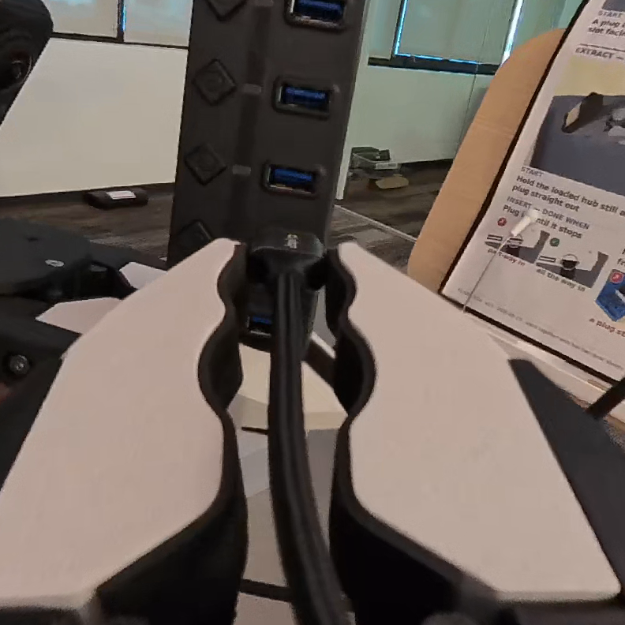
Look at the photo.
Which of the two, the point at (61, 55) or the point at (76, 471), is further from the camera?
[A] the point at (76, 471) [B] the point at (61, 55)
B
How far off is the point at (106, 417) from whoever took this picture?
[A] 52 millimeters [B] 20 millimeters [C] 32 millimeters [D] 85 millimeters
D
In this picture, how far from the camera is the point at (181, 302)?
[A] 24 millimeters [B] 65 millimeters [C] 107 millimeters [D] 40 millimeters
C
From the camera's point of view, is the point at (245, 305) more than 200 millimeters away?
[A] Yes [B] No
B
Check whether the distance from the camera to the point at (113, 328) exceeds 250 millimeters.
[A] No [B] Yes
A
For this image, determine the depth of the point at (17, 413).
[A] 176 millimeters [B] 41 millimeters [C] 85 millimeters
C
